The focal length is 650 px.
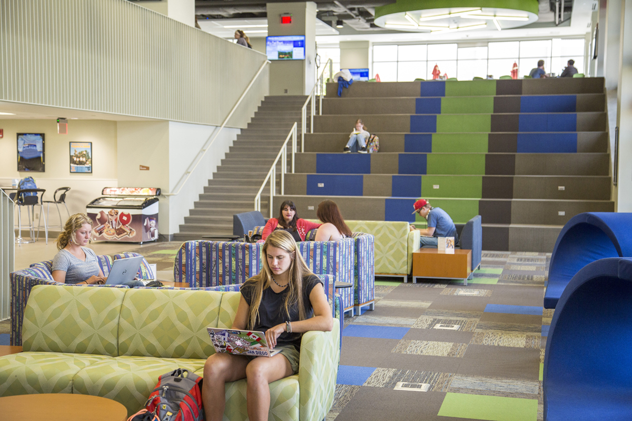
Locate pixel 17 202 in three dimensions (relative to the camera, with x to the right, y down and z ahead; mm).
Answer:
(-5288, -135, 11438)

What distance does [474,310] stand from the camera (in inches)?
258

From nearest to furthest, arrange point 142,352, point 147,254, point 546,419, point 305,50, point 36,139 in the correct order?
point 546,419 → point 142,352 → point 147,254 → point 36,139 → point 305,50

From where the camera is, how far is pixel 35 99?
925 centimetres

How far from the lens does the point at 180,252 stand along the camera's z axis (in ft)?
20.1

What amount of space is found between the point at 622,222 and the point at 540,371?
124 centimetres

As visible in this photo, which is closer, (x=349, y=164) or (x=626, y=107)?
(x=626, y=107)

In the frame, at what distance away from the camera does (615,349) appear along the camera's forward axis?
2934 mm

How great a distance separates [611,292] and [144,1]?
39.2 ft

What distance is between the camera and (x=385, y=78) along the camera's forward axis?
26.6 m

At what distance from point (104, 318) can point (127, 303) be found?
0.49ft

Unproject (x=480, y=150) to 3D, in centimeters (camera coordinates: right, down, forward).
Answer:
(354, -129, 1388)

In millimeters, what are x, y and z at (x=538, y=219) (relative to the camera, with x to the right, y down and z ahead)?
(4103, 170, 11898)

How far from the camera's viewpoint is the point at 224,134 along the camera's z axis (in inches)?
571

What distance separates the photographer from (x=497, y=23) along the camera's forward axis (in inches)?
732

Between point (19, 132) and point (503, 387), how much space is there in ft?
40.7

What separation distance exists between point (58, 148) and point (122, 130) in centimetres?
203

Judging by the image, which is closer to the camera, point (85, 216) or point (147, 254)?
point (85, 216)

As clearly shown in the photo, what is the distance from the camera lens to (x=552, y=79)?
15.3 meters

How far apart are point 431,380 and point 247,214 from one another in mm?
5682

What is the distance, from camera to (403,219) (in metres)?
12.2

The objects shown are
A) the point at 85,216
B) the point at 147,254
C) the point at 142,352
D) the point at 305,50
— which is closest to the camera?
the point at 142,352

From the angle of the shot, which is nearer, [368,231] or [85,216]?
[85,216]
